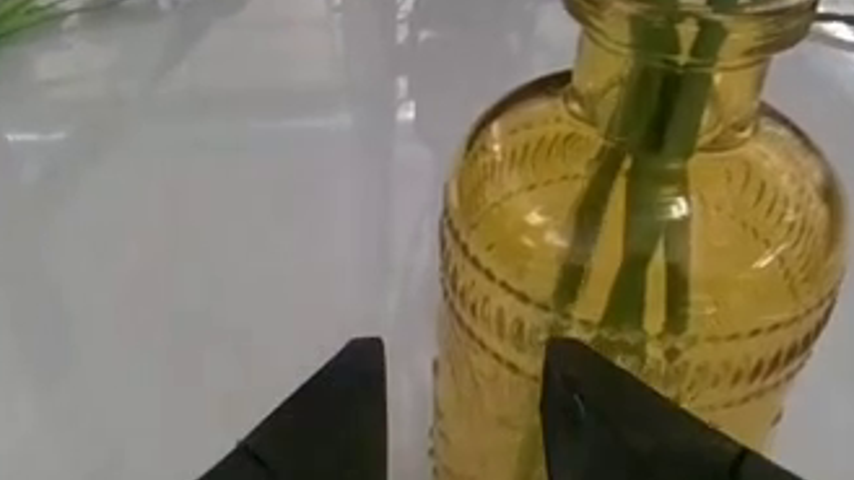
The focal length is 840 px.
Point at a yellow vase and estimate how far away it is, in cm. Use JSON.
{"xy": [645, 240], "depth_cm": 12.4}
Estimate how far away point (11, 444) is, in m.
0.207
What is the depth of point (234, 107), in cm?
33.8
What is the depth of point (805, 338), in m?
0.128
